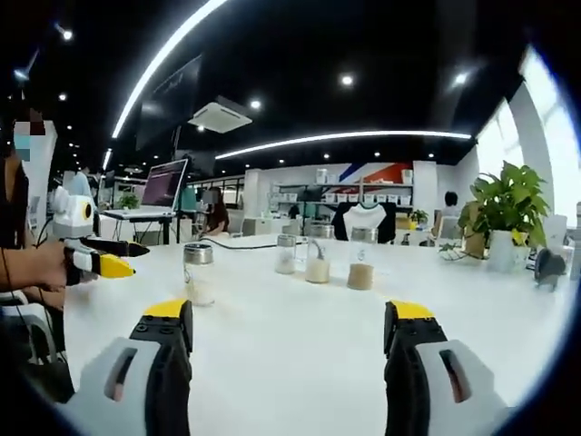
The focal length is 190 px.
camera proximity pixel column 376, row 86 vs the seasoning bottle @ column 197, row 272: the seasoning bottle @ column 197, row 272
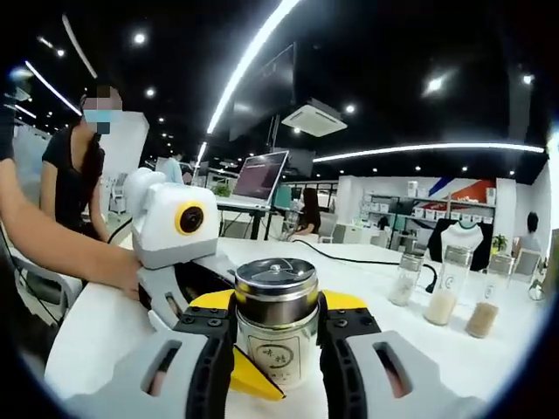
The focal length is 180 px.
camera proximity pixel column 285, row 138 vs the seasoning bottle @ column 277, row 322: the seasoning bottle @ column 277, row 322
